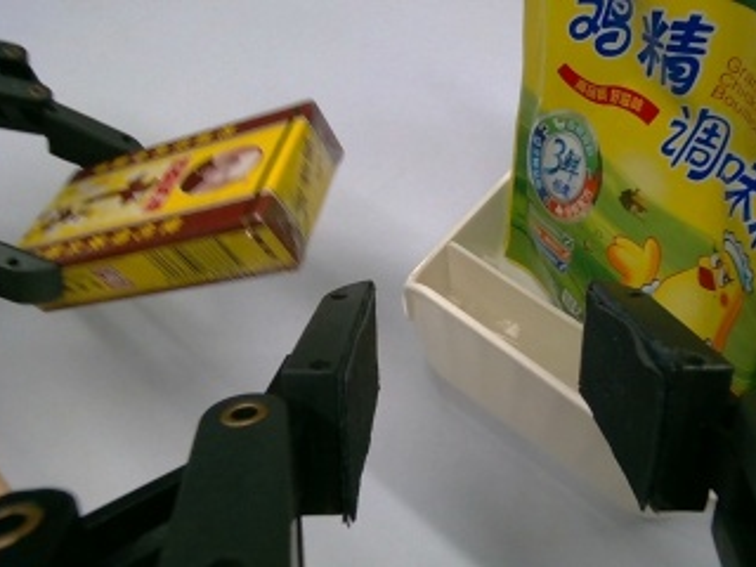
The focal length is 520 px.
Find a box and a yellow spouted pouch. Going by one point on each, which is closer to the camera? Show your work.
Box: pixel (192, 213), depth ≈ 16.1 cm
Yellow spouted pouch: pixel (726, 147), depth ≈ 14.0 cm
Compare the depths: 14.0 < 16.1
Answer: yellow spouted pouch
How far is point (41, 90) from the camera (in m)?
0.20
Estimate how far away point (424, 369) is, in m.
0.25
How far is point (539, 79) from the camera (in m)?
0.19
